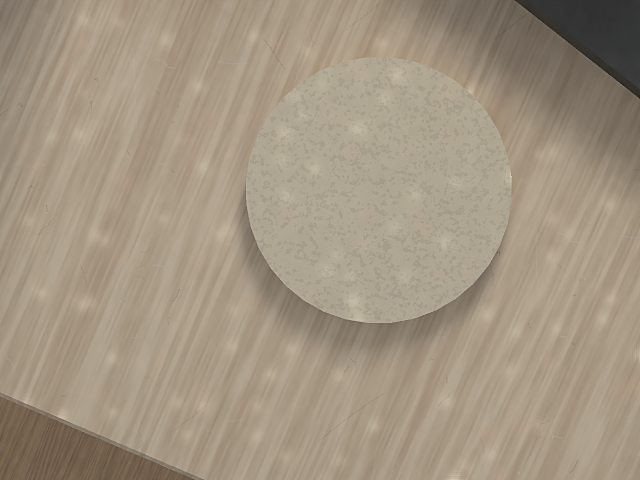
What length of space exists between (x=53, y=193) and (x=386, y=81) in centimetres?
12.9

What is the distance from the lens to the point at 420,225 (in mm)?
425

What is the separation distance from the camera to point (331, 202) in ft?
1.39

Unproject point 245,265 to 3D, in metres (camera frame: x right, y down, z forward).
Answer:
(-0.028, 0.009, 0.430)

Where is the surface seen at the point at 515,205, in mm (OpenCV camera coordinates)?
(72, -13, 428)

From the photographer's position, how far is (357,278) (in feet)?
1.40

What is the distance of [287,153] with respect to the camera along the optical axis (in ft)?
1.39

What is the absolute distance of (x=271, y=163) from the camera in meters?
0.42

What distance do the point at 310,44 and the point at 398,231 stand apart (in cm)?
7.6

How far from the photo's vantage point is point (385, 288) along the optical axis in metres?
0.43

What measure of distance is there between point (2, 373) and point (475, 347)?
0.577 feet

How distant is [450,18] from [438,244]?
3.25 inches

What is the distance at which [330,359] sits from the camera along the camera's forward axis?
1.417 feet

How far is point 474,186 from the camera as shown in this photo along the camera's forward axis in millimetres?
424

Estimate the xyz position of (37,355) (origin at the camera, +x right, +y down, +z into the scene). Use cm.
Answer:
(-10.5, 4.3, 43.3)

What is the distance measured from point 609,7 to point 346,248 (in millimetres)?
127

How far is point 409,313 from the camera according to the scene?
427 millimetres

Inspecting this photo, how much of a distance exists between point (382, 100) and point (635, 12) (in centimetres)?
9.5
